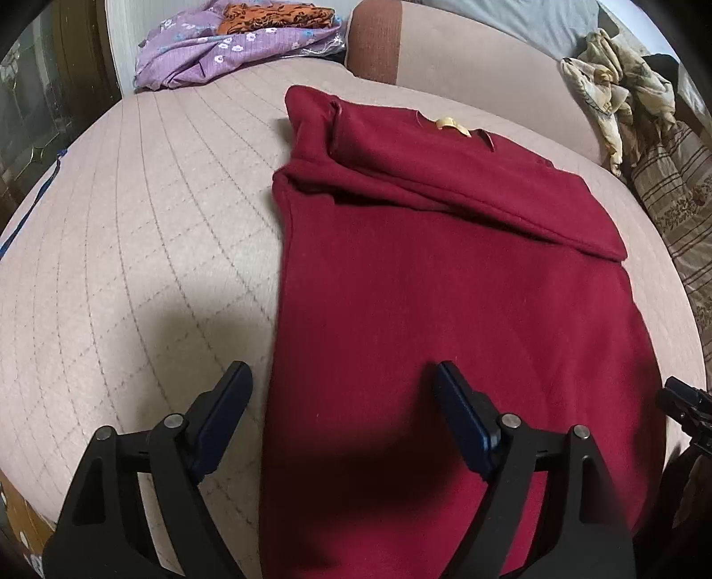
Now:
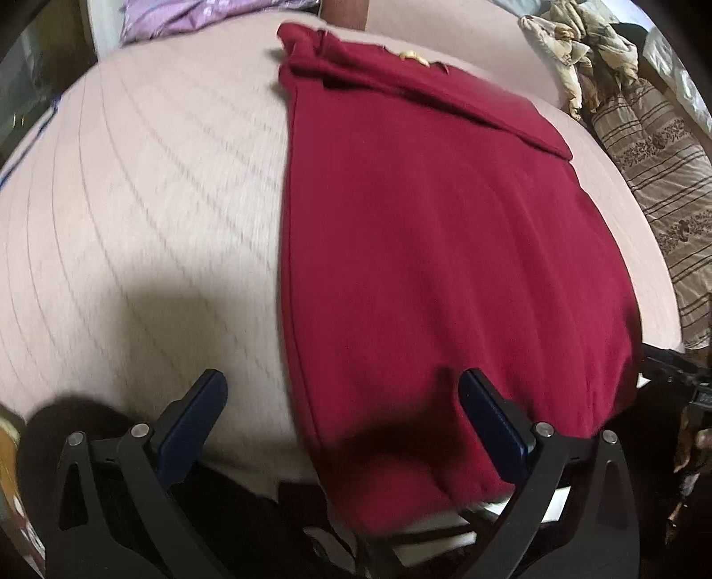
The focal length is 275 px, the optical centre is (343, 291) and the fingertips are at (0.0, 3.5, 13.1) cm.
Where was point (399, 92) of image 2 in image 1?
[438, 208]
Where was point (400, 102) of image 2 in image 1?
[438, 218]
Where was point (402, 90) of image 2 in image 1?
[443, 204]
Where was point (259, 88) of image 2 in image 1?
[253, 197]
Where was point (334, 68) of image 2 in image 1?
[347, 175]
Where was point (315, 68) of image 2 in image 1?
[320, 180]
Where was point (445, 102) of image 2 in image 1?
[497, 219]
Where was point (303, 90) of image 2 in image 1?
[300, 218]
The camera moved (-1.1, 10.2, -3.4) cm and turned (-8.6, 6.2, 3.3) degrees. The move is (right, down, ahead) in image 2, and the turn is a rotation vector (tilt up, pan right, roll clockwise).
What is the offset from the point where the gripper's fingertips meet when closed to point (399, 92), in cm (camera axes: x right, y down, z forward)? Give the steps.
Match in image 1: (438, 208)
Lens distortion: too large to triangulate
Depth by eye: about 20.9 cm
Right of the camera: about 5.4 cm
Down from the camera: about -19.0 cm
From the fingertips = (right, down, depth) - fingertips = (5.4, -19.0, 20.9) - (0.0, 3.5, 13.1) = (5.4, -22.5, 7.8) cm
Would the fingertips close on that exact spot? no
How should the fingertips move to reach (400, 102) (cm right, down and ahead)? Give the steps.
Match in image 1: (438, 218)
Lens distortion: too large to triangulate
Depth by eye: about 21.1 cm
Right of the camera: about 5.4 cm
Down from the camera: about -17.9 cm
From the fingertips = (right, down, depth) - fingertips = (5.4, -17.9, 21.1) - (0.0, 3.5, 13.1) = (5.4, -21.4, 8.0) cm
Would the fingertips close on that exact spot? no
